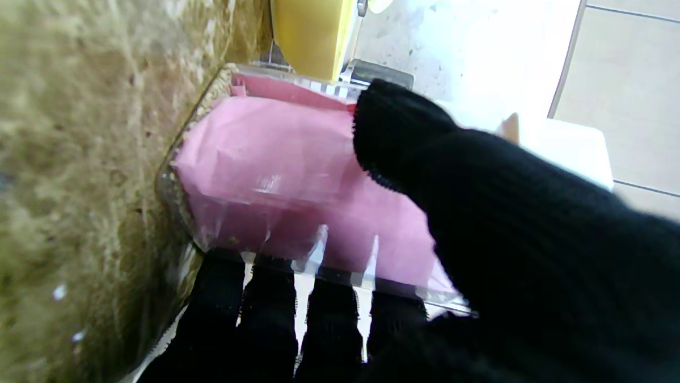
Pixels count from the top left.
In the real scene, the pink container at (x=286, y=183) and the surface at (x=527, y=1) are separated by 0.565 meters, point to point.
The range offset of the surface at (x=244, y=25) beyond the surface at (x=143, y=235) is 0.037 meters.
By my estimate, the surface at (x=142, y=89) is 0.075 meters from the camera.
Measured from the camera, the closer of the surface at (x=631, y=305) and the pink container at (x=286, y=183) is the surface at (x=631, y=305).
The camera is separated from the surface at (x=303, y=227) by 0.089 meters.
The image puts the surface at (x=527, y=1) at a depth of 0.469 meters.
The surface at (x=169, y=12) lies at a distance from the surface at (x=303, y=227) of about 0.067 meters.
